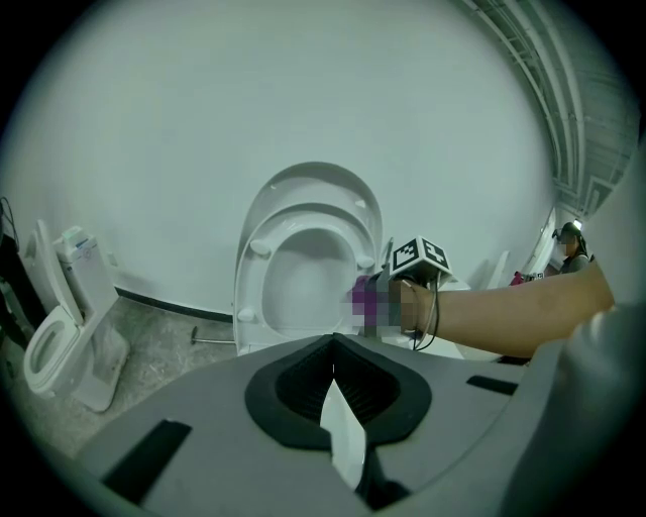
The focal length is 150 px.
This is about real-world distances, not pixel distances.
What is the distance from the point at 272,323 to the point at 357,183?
1.620ft

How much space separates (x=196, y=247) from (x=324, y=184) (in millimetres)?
723

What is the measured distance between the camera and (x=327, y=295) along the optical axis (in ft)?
1.554

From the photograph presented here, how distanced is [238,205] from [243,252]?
40.4cm

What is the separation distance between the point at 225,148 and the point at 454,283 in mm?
1171

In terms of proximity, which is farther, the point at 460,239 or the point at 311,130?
the point at 460,239

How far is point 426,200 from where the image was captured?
2.321 ft

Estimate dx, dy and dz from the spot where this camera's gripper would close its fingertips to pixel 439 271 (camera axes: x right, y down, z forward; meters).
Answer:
(0.158, -0.034, 0.089)

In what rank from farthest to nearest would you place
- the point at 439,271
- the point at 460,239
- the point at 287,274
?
1. the point at 460,239
2. the point at 287,274
3. the point at 439,271

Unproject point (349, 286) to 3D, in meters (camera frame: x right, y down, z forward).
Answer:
(0.068, 0.088, 0.477)

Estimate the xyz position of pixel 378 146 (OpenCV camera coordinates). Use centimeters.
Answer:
(21.2, -47.5, 54.9)

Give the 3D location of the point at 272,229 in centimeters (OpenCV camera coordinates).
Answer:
(-11.6, -6.0, 30.3)

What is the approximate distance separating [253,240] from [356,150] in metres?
0.551

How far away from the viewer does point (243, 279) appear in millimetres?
329

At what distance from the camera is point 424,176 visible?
2.103ft

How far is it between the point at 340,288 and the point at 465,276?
1376 millimetres

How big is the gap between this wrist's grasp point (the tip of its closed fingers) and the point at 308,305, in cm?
38.4

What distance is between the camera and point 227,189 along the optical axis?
0.537m

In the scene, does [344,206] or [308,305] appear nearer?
[344,206]

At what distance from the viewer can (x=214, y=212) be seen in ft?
1.874

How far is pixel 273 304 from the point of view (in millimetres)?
442

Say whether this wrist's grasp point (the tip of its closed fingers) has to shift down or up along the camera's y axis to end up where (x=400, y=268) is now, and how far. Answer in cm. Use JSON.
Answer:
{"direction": "up", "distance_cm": 3.8}

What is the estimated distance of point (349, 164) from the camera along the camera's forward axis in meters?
0.574

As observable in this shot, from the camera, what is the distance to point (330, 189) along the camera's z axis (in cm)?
35.3

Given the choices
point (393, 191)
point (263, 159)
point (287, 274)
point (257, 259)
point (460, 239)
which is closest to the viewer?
point (257, 259)

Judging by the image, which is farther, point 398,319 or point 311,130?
point 311,130

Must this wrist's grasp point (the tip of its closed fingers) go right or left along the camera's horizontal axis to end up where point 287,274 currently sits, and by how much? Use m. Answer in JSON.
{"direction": "left", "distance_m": 0.122}
